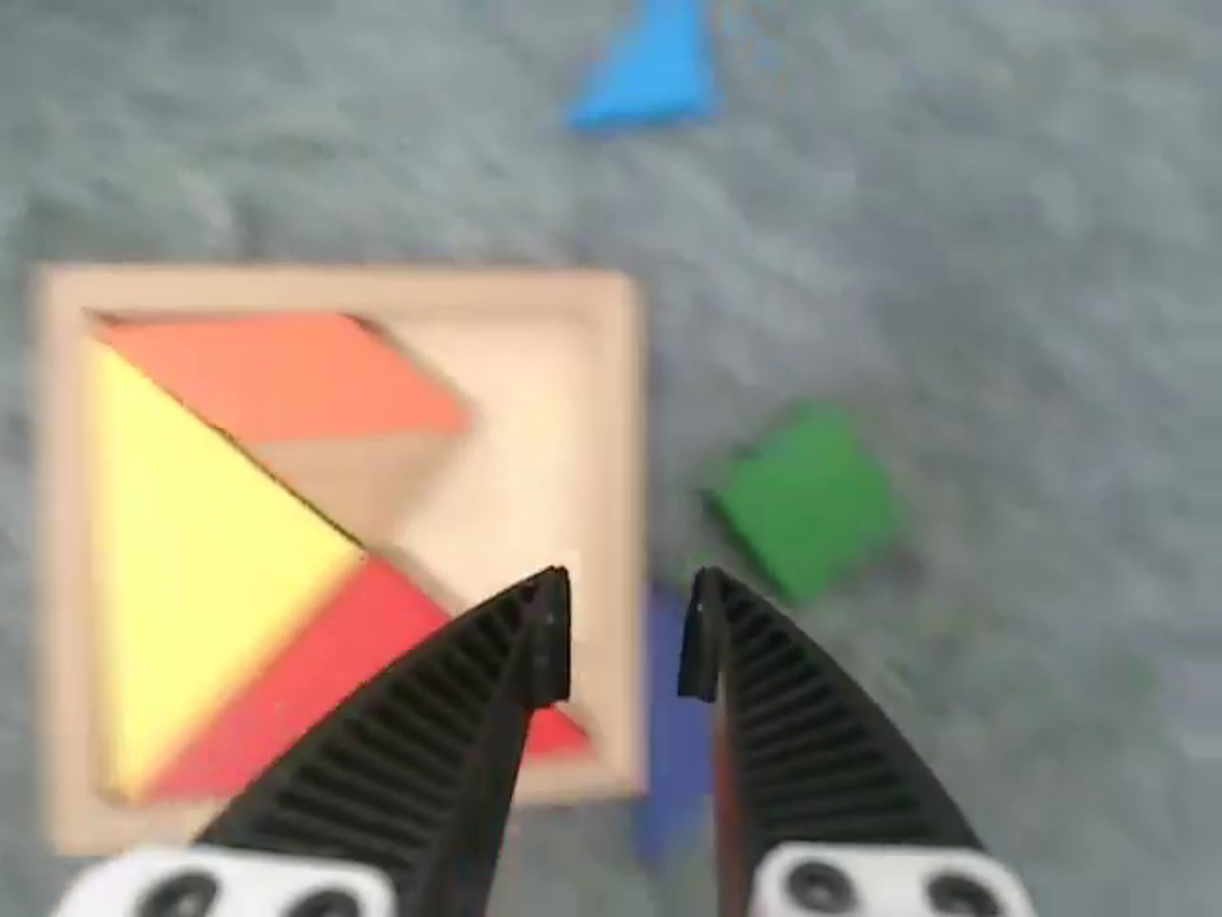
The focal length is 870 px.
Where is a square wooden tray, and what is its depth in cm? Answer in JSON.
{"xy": [342, 289], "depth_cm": 19.6}
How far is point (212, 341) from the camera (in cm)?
19.2
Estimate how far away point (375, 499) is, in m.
0.198
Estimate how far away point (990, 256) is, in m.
0.232
